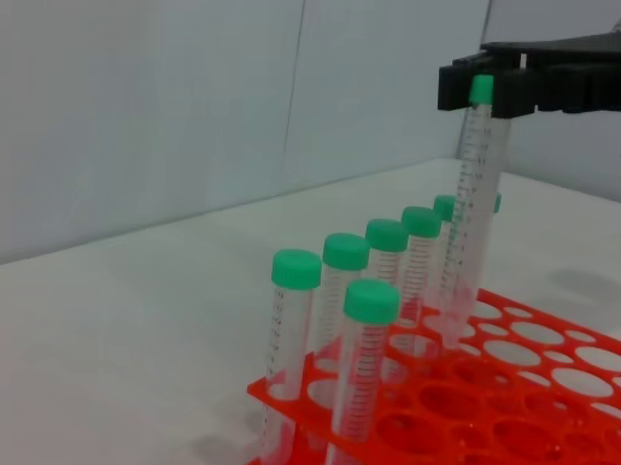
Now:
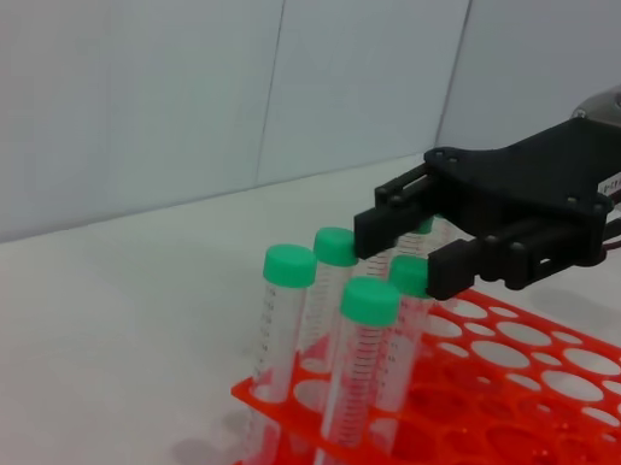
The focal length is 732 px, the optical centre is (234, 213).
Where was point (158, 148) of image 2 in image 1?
[183, 158]
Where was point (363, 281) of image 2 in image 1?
[369, 283]
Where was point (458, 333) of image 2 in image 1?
[471, 333]
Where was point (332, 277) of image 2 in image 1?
[342, 281]
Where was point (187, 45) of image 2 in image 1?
[208, 58]
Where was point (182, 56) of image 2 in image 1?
[204, 68]
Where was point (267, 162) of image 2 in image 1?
[290, 168]
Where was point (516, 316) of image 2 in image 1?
[530, 316]
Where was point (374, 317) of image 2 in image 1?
[376, 317]
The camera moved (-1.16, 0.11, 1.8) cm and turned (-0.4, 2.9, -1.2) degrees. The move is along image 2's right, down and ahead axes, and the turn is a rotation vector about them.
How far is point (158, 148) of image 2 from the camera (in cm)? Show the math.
Same point in image 1: (183, 158)
Lens distortion: small
Corrected for the turn = (183, 158) rotated by (0.4, -2.9, 1.2) degrees = (147, 151)
Parallax in x = 147 − 158 = -11 px
Pixels from centre = 147 − 234 = -87 px
Depth = (focal length × move right − pixels from centre × move ahead) ÷ parallax = (732 × (-1.16) − (-87) × 1.8) ÷ (-11) = (-849.12 − (-156.6)) ÷ (-11) = -692.52 ÷ (-11) = 63.0 cm
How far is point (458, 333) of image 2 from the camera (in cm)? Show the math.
Same point in image 1: (471, 333)
Lens distortion: small
Corrected for the turn = (471, 333) rotated by (0.4, -2.9, 1.2) degrees = (428, 330)
Parallax in x = 428 − 458 = -30 px
Pixels from centre = 428 − 234 = 194 px
Depth = (focal length × move right − pixels from centre × move ahead) ÷ parallax = (732 × (-1.16) − 194 × 1.8) ÷ (-30) = (-849.12 − 349.2) ÷ (-30) = -1198.32 ÷ (-30) = 39.9 cm
